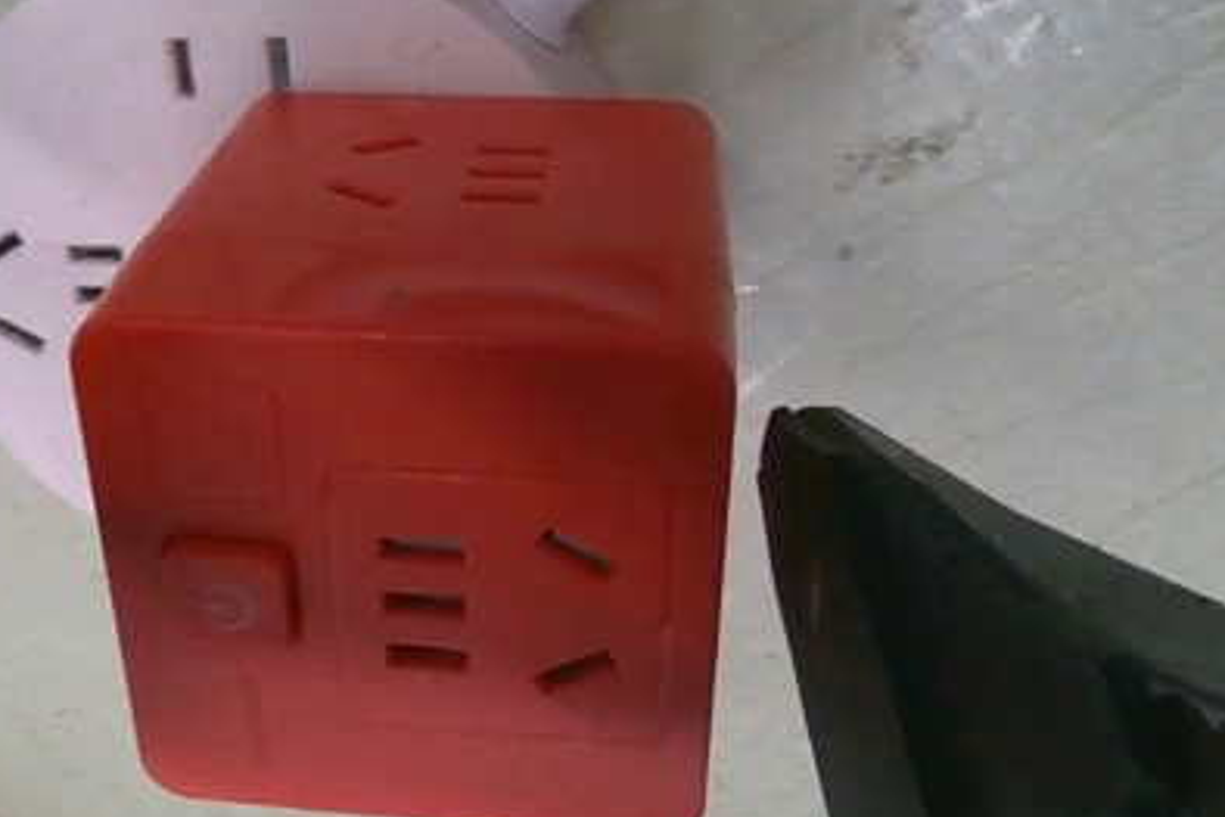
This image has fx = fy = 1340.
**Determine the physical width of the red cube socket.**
5.7 cm wide.

